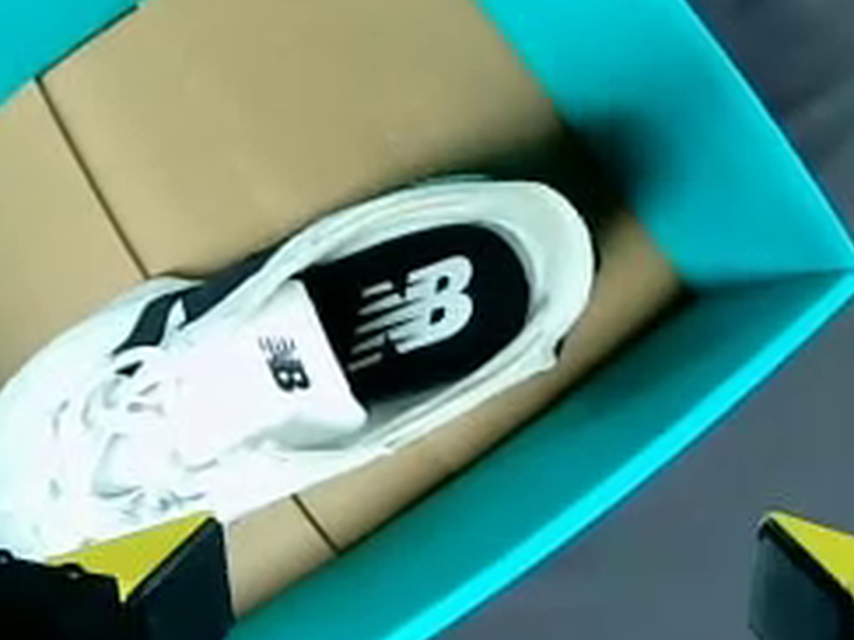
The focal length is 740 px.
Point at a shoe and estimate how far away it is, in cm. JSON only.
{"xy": [236, 393], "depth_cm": 23.0}
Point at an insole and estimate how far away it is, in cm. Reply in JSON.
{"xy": [414, 309], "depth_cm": 29.1}
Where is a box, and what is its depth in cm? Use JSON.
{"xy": [33, 124], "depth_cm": 31.4}
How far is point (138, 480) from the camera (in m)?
0.231
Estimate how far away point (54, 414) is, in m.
0.245
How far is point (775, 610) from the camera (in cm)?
10.0
